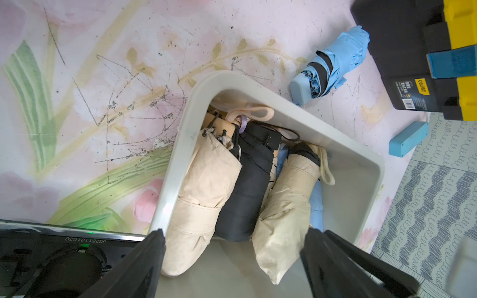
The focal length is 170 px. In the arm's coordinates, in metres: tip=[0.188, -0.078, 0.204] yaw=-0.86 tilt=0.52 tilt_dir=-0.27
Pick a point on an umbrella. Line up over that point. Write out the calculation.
Umbrella: at (214, 168)
Spot straight below the gripper: (202, 188)
Error right in the image ≈ 0.011 m
Error up in the image ≈ 0.018 m
Image right, in the arm's axes = (cos(yaw), sin(yaw)) = (cos(-0.86), sin(-0.86)) = (0.652, -0.758)
Image up, in the arm's axes = (-sin(yaw), cos(yaw)) = (0.758, 0.652)
Move = error right × image right + error up × image up = 0.011 × (0.652, -0.758) + 0.018 × (0.758, 0.652) = (0.021, 0.003) m
Target = tip + move = (0.188, -0.078) + (0.021, 0.003) = (0.209, -0.075) m
Length of the move = √(0.021² + 0.003²) = 0.021 m
Lined up to begin with (within 0.02 m)? 0.021 ≥ 0.02, so no
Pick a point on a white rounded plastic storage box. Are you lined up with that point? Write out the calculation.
White rounded plastic storage box: at (356, 166)
Spot straight below the gripper: (202, 188)
Error right in the image ≈ 0.246 m
Error up in the image ≈ -0.013 m (measured in the arm's xy plane; from this camera angle, the point appears above the landing spot)
Image right, in the arm's axes = (cos(yaw), sin(yaw)) = (cos(-0.86), sin(-0.86)) = (0.652, -0.758)
Image up, in the arm's axes = (-sin(yaw), cos(yaw)) = (0.758, 0.652)
Move = error right × image right + error up × image up = 0.246 × (0.652, -0.758) + (-0.013) × (0.758, 0.652) = (0.151, -0.195) m
Target = tip + move = (0.188, -0.078) + (0.151, -0.195) = (0.339, -0.273) m
Length of the move = √(0.151² + (-0.195)²) = 0.247 m
Lined up (within 0.02 m)? 0.247 ≥ 0.02, so no
